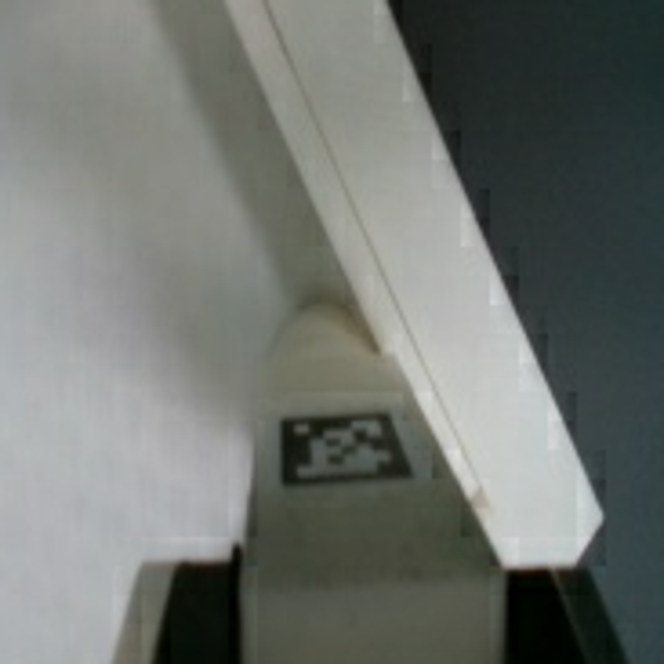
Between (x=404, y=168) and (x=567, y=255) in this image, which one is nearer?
(x=404, y=168)

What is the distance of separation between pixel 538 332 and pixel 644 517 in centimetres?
4.6

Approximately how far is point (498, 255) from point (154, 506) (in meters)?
0.10

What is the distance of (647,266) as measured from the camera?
0.16 m

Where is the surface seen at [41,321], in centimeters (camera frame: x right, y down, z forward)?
(-7.7, -0.2, 15.2)

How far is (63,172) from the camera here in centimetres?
14.8

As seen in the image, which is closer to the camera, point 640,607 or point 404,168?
point 404,168

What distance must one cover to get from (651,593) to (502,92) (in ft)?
0.31

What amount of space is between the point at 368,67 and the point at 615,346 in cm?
8.9

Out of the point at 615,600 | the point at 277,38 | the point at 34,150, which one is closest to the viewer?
the point at 277,38

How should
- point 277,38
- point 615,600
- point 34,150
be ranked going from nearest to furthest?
point 277,38, point 34,150, point 615,600

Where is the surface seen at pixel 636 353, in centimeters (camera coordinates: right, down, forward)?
(8.6, 0.3, 16.5)

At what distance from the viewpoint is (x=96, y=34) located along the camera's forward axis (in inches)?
5.68

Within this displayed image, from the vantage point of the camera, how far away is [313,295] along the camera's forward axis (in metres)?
0.16

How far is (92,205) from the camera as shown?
0.490 ft

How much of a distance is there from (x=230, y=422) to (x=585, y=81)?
0.11 metres

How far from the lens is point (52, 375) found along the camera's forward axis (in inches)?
6.06

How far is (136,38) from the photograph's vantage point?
0.14 meters

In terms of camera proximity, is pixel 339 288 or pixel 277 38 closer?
pixel 277 38

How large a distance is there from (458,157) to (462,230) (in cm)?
2.6

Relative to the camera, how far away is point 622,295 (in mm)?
163

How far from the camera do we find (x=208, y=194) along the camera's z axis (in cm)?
15.1

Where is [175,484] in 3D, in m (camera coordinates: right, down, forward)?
(-0.043, 0.024, 0.160)
